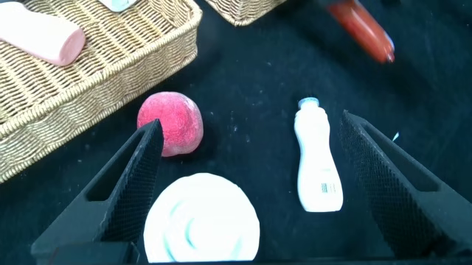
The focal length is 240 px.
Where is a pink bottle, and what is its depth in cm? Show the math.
Position in the image: (43, 34)
Opposite edges: (31, 53), (45, 15)
Apparent span = √((45 - 31)² + (53 - 15)²) = 40 px
Actual span ≈ 4.7 cm
Depth = focal length · actual span / apparent span = 240 · 4.7 / 40 = 28.2 cm
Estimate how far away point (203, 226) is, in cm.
23.0
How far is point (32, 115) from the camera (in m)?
0.200
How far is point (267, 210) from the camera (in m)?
0.264
